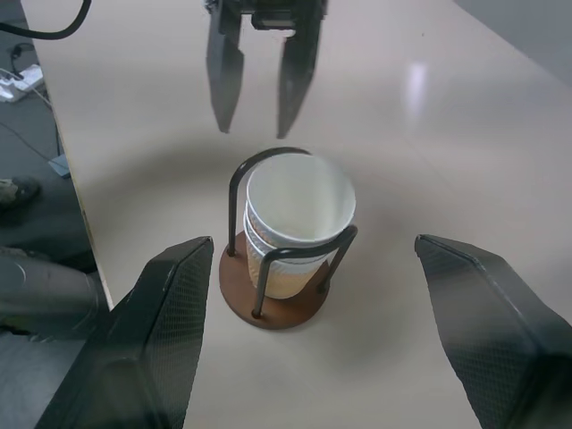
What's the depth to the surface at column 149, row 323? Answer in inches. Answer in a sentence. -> In this image, the depth of the surface at column 149, row 323 is roughly 2.4 inches.
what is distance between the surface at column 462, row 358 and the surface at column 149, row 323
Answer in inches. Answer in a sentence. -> A string stretched from the surface at column 462, row 358 to the surface at column 149, row 323 would measure 2.6 inches.
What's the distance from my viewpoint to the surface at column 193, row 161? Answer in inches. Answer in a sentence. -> The depth at the surface at column 193, row 161 is 15.4 inches.
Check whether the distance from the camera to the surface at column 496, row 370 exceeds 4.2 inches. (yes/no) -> No
